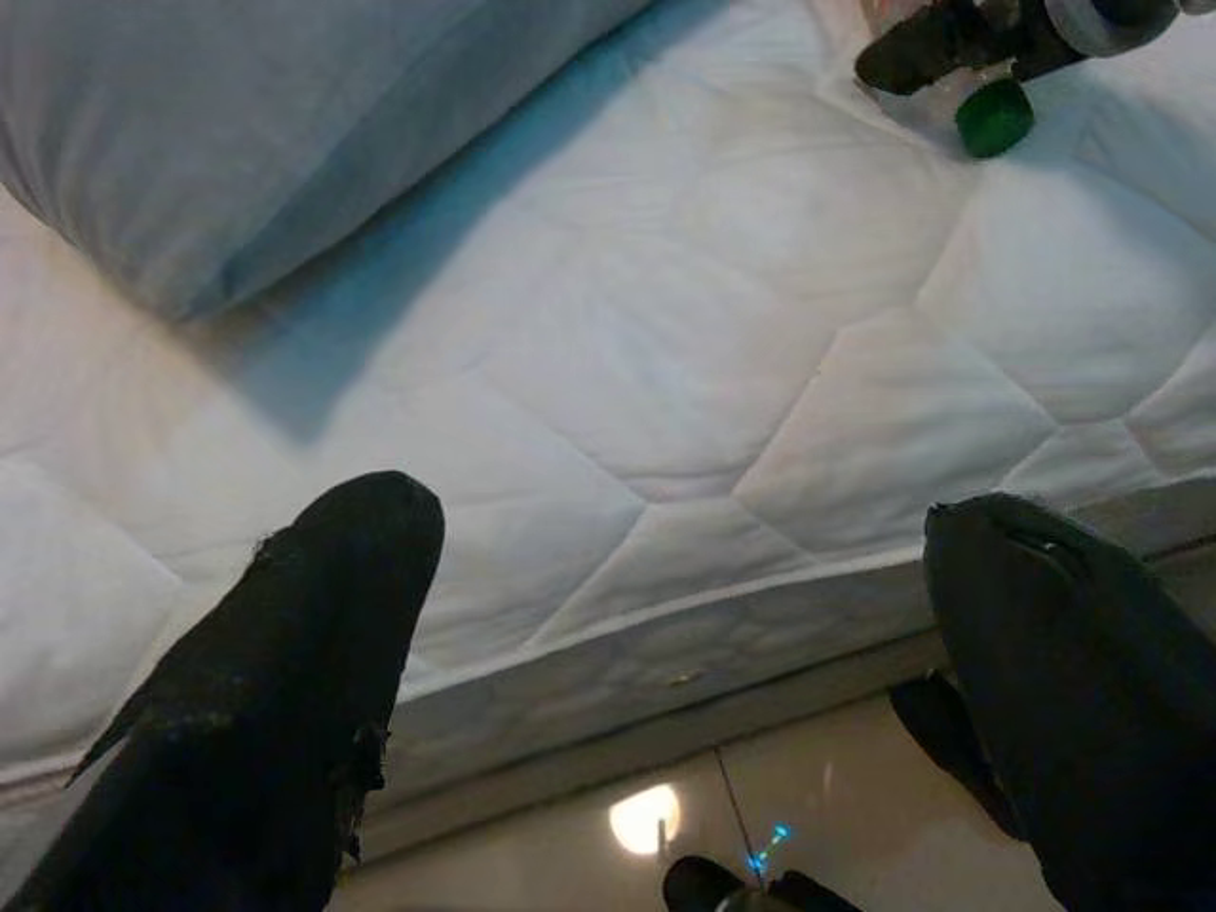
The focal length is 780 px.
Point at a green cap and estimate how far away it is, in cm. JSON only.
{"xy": [994, 118], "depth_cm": 33.3}
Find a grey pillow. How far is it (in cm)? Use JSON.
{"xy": [200, 141], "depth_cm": 23.6}
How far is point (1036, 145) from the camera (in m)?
0.348
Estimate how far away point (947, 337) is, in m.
0.325
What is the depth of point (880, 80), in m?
0.365
